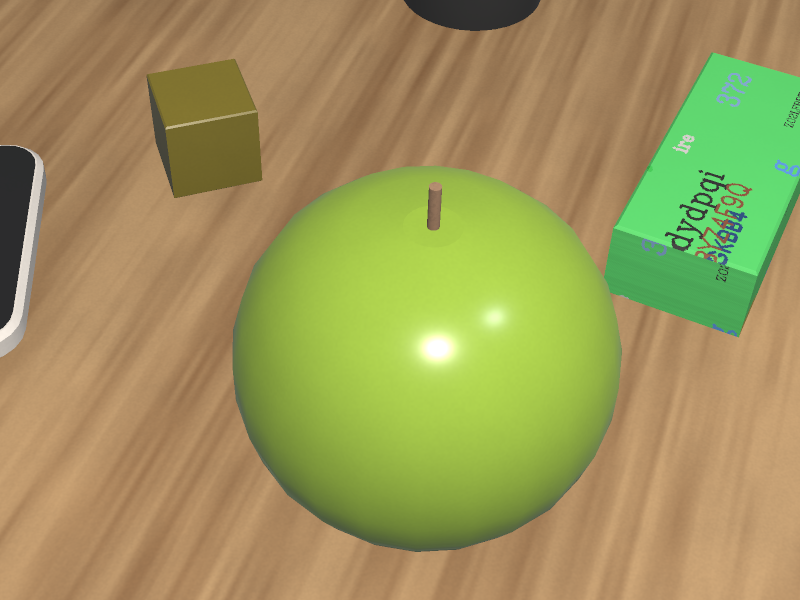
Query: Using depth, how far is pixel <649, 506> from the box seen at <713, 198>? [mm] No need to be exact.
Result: The distance separating pixel <649, 506> and the box seen at <713, 198> is roughly 86 millimetres.
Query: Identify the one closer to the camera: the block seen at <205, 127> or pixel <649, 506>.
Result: Looking at the block seen at <205, 127> and pixel <649, 506>, what sits nearer the lens is pixel <649, 506>.
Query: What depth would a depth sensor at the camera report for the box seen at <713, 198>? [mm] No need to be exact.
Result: Looking through the camera, the box seen at <713, 198> is about 344 millimetres away.
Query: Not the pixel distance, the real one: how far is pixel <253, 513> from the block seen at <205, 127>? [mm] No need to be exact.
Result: The actual distance between pixel <253, 513> and the block seen at <205, 127> is close to 113 millimetres.
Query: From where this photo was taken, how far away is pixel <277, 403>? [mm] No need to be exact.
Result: Relative to the camera, pixel <277, 403> sits at a depth of 257 millimetres.
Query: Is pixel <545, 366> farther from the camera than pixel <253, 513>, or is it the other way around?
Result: Between pixel <253, 513> and pixel <545, 366>, the one that lies farther from the camera is pixel <253, 513>.
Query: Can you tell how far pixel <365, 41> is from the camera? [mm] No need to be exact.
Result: From where the picture was taken, pixel <365, 41> is about 429 millimetres away.
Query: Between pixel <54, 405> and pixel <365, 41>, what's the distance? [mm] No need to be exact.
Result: The direct distance between pixel <54, 405> and pixel <365, 41> works out to 168 millimetres.
